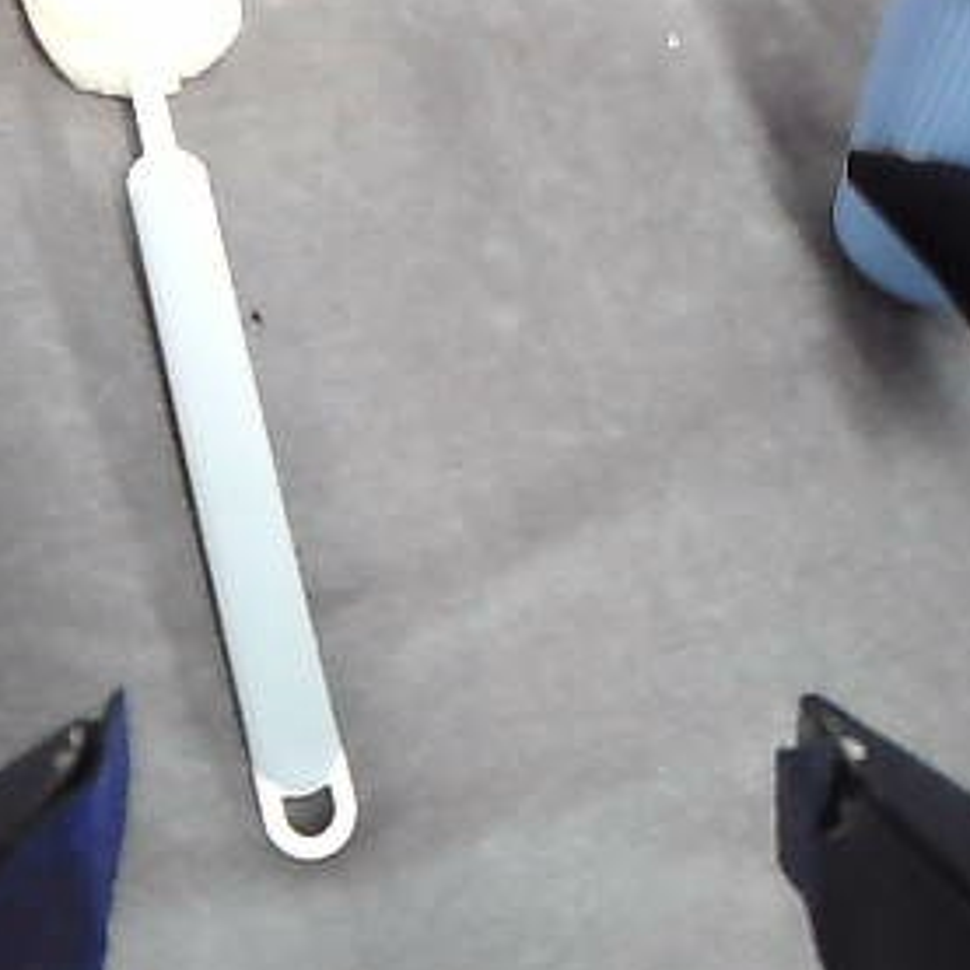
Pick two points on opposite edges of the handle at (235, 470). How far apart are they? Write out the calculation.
Physical size ~ 16.8 cm
Opposite edges: (165, 145), (320, 860)
Size in pixels = sqrt((320 - 165)**2 + (860 - 145)**2) = 732 px
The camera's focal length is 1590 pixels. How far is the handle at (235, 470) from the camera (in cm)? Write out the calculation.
Distance = focal length * physical size / size in pixels = 1590 * 16.8 / 732 = 36.5 cm
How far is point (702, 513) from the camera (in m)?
0.398
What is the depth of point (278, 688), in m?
0.329
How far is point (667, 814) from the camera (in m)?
0.355
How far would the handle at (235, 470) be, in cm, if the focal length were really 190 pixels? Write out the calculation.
Distance = focal length * physical size / size in pixels = 190 * 16.8 / 732 = 4.4 cm
